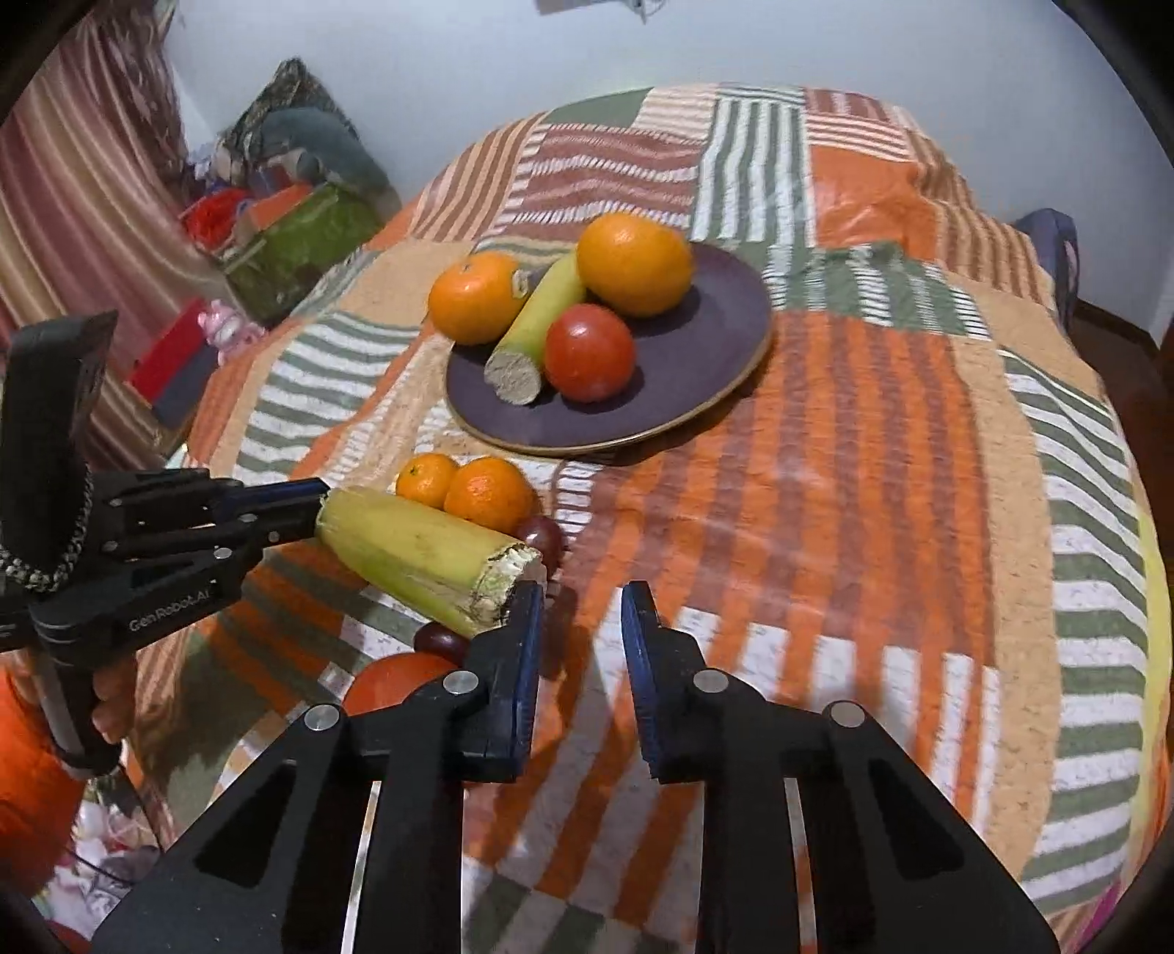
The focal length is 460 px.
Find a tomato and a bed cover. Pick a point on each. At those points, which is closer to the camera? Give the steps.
Tomato: at (588, 359), depth ≈ 20.0 cm
Bed cover: at (910, 521), depth ≈ 14.0 cm
Compare the depths: 14.0 < 20.0
Closer to the camera: bed cover
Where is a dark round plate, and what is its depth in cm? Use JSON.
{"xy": [695, 352], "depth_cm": 22.2}
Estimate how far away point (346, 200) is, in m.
1.206
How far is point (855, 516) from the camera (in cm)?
14.5
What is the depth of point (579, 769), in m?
0.122
